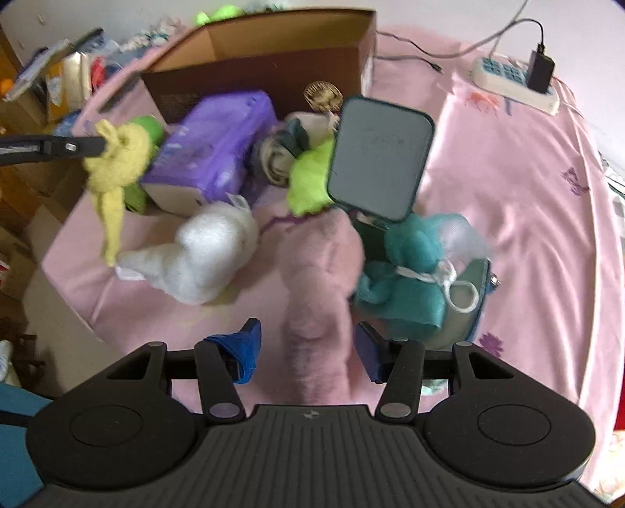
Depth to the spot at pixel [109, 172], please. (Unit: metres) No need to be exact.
0.19 metres, roughly.
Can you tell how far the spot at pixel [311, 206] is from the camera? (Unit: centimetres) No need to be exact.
The spot at pixel [311, 206] sits about 25 centimetres away.
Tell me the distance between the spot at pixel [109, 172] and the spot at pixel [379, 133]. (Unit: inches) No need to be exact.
They're about 8 inches apart.
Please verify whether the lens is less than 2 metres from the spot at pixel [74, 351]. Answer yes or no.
Yes.
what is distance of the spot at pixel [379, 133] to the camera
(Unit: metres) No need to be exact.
Depth: 0.18 metres.
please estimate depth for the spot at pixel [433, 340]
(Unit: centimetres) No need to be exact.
Roughly 17 centimetres.
